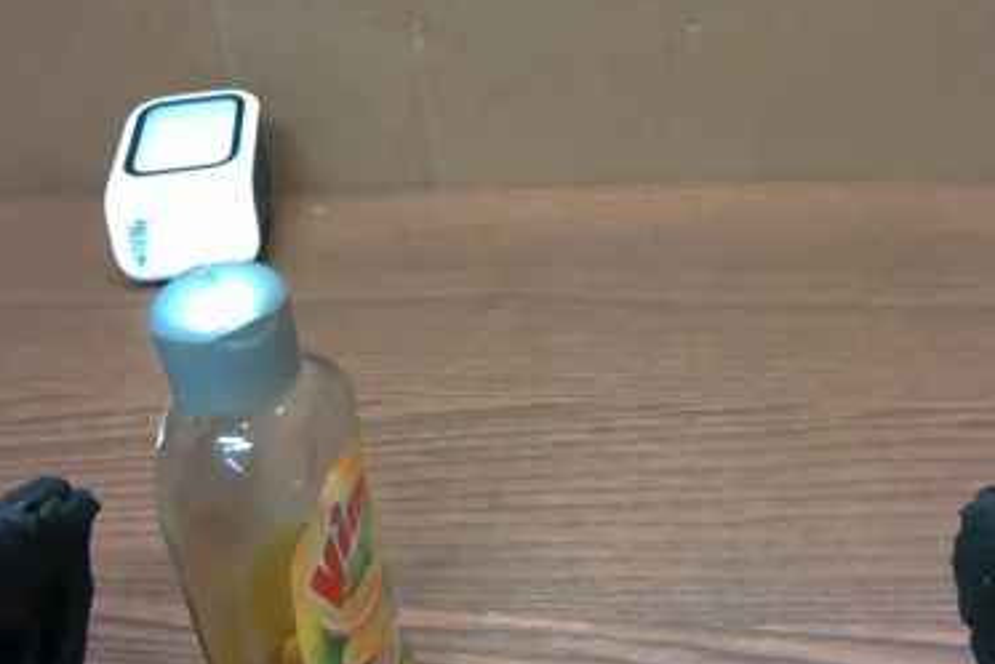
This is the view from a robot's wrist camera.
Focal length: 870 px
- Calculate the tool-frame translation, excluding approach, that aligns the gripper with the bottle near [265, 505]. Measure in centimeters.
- Left: 6.6 cm, down: 7.6 cm.
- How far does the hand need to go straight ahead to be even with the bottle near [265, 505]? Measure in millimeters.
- 83 mm.
